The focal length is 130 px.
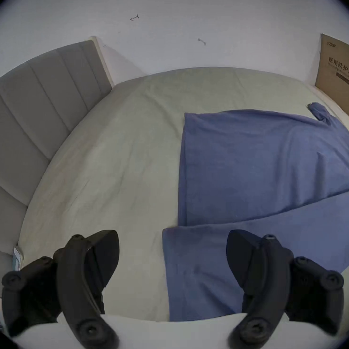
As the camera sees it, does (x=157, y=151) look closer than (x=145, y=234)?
No

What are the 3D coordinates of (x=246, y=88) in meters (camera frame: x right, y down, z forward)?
(0.253, -0.301, 0.364)

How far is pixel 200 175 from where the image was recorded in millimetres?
190

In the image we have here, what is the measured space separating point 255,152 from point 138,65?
810 mm

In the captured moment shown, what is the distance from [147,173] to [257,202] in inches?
6.56

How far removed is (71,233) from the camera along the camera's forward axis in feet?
0.54

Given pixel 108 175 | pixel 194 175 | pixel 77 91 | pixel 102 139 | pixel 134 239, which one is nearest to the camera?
pixel 134 239

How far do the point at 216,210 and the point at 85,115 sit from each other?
0.62 m

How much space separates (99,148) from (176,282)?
0.974 ft

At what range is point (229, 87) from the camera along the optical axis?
1.217 feet

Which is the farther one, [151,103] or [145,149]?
[151,103]

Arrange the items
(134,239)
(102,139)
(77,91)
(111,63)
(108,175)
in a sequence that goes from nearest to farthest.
(134,239)
(108,175)
(102,139)
(77,91)
(111,63)

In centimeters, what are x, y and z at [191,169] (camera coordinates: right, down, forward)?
(2.5, -0.8, 20.0)

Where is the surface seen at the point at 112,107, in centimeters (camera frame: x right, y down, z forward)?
(-22.8, -25.1, 42.4)

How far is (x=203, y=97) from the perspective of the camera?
0.34m

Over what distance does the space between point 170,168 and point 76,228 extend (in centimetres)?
18.6

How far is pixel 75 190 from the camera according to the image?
0.715ft

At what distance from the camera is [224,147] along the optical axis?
0.21m

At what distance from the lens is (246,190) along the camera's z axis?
0.17 m

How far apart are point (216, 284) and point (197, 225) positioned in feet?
0.24

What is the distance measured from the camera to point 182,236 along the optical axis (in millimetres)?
146

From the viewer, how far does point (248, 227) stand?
137 millimetres

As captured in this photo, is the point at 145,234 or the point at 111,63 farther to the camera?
the point at 111,63
